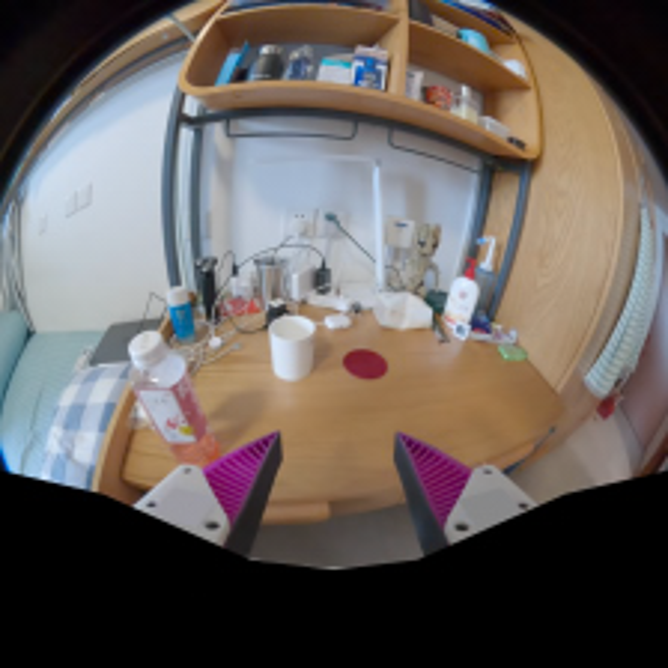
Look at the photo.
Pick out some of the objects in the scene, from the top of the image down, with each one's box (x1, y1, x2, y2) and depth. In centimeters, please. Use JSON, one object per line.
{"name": "beige figurine", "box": [388, 224, 441, 295], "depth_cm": 57.8}
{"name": "metal cup", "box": [253, 256, 289, 307], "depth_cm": 57.9}
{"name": "white pump bottle", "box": [444, 259, 480, 328], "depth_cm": 60.2}
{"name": "white power adapter", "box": [289, 268, 316, 301], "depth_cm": 62.1}
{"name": "blue bottle", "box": [167, 286, 194, 343], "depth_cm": 43.3}
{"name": "green object", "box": [423, 289, 447, 316], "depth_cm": 71.3}
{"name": "white tissue pack", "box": [373, 292, 432, 331], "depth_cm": 61.0}
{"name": "white computer mouse", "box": [325, 313, 352, 328], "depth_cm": 59.6}
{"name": "white mug", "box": [268, 316, 316, 382], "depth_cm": 39.6}
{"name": "clear plastic drink bottle", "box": [128, 331, 221, 468], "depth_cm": 20.1}
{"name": "green object", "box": [498, 343, 528, 361], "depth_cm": 54.5}
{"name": "red round coaster", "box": [343, 349, 388, 379], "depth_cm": 49.6}

